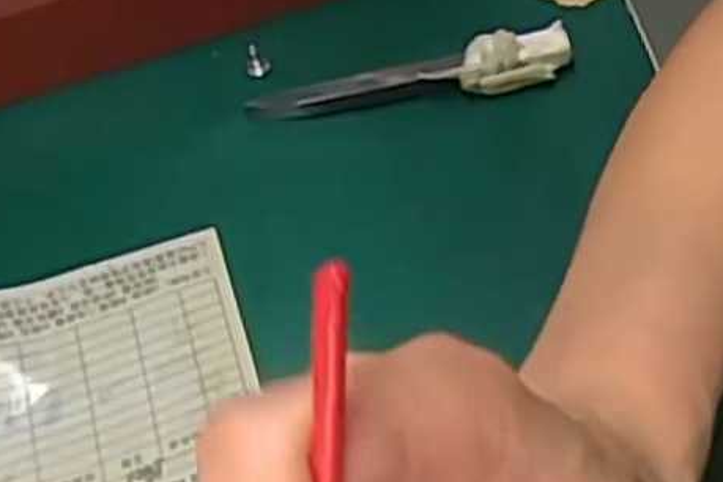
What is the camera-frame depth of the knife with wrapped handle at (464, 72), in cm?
36.9
